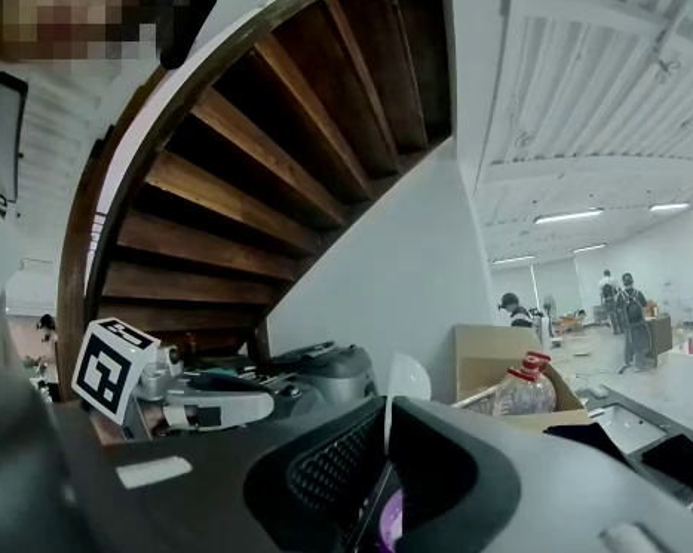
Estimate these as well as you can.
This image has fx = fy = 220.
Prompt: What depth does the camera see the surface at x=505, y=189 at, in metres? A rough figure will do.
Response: 2.2 meters.

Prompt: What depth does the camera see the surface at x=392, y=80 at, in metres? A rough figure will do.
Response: 0.9 meters.

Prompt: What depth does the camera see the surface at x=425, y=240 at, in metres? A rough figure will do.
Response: 1.4 meters.

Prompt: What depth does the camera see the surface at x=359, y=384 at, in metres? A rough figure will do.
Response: 1.1 meters.

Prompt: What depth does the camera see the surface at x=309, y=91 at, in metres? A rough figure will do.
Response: 0.8 meters.

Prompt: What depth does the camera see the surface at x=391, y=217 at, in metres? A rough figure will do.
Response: 1.5 meters.

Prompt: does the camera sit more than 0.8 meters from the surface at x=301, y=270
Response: Yes.

